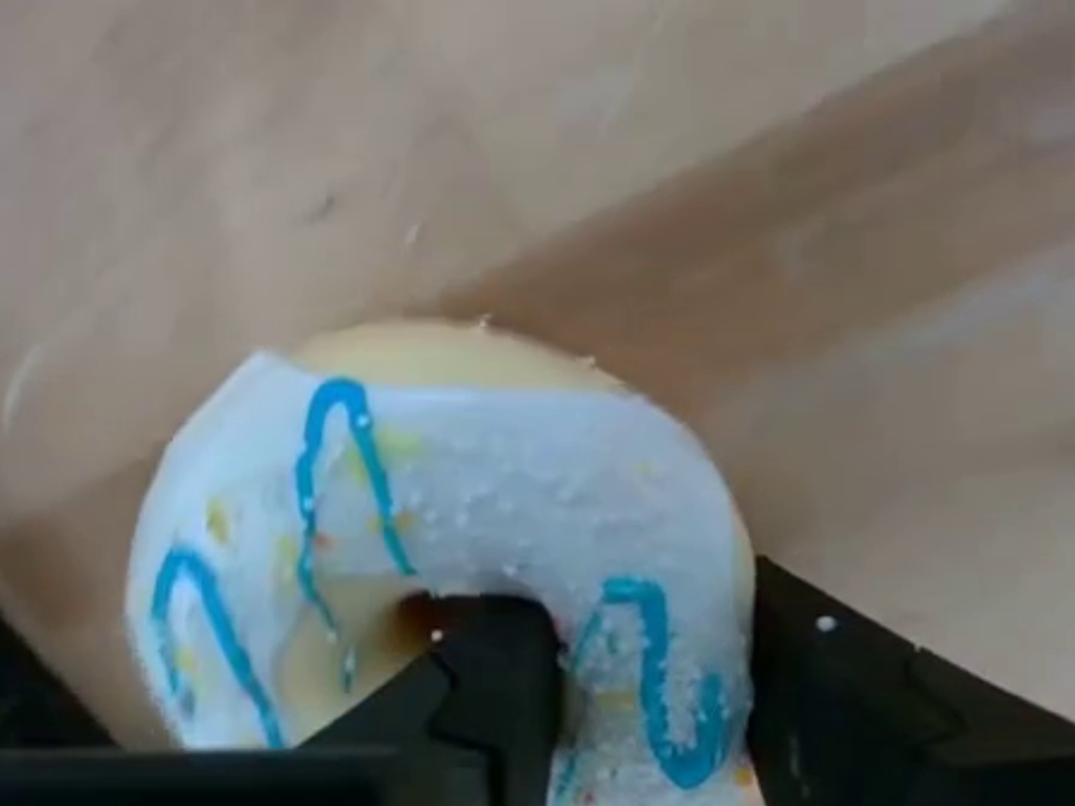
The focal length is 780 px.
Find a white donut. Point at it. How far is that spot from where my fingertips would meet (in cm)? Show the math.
Where the fingertips would meet: at (635, 576), depth ~ 11.0 cm
White donut: at (461, 519), depth ~ 8.7 cm
Ahead = object depth - fingertip depth = 8.7 - 11.0 = -2.3 cm
Right of the fingertips ~ -2.1 cm
Down from the fingertips ~ -1.0 cm
Straight-line distance = sqrt(ahead**2 + right**2 + down**2) = sqrt((-2.3)**2 + (-2.1)**2 + (-1.0)**2) = 3.3 cm
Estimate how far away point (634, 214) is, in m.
0.100
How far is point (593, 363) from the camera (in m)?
0.110
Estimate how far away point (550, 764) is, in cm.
8.7
